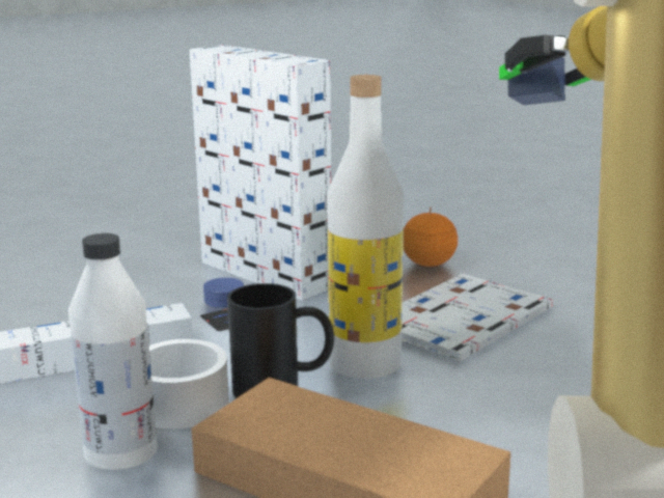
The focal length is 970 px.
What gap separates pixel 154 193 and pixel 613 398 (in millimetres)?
1171

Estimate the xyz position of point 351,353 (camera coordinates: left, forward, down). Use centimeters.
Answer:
(-2.0, 98.3, 10.6)

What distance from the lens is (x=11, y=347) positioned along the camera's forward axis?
38.57 inches

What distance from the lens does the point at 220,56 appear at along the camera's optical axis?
3.854 feet

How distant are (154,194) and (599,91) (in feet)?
4.339

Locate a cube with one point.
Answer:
(540, 84)

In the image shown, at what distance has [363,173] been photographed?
3.043 ft

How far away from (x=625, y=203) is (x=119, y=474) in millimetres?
498

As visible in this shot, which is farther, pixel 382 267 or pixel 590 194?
pixel 590 194

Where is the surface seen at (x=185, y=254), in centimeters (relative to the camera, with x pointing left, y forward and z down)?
(20.3, 134.2, 0.8)

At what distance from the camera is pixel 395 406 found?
3.061 feet

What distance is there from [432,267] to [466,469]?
559 mm

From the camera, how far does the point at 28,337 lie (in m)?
0.999

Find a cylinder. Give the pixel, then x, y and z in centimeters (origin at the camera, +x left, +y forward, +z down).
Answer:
(219,291), at (13.5, 116.0, 5.0)

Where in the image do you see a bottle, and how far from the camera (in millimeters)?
(365,245), 940 millimeters

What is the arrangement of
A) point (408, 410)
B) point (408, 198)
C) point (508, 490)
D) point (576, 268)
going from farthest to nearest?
point (408, 198), point (576, 268), point (408, 410), point (508, 490)

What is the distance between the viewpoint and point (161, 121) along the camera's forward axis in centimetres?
215.5

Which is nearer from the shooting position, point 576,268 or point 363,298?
point 363,298

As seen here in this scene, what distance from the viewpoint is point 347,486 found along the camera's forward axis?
734mm

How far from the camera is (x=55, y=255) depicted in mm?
1344
